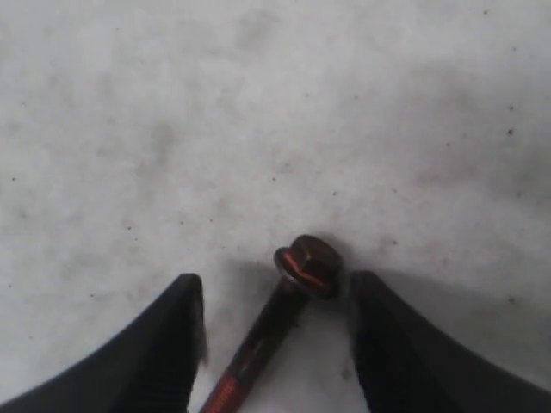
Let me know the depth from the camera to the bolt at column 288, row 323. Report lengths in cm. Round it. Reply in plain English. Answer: Estimated at 13 centimetres.
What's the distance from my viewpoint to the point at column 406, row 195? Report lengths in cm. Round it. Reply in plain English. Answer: 12 centimetres, roughly.
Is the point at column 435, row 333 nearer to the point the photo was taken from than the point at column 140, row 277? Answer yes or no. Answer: yes
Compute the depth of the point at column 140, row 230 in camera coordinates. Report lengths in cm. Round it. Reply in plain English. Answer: The depth is 14 centimetres.
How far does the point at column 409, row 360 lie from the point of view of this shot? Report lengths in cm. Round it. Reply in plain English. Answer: It's 8 centimetres away.
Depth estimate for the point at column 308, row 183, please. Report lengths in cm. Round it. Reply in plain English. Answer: 13 centimetres, roughly.
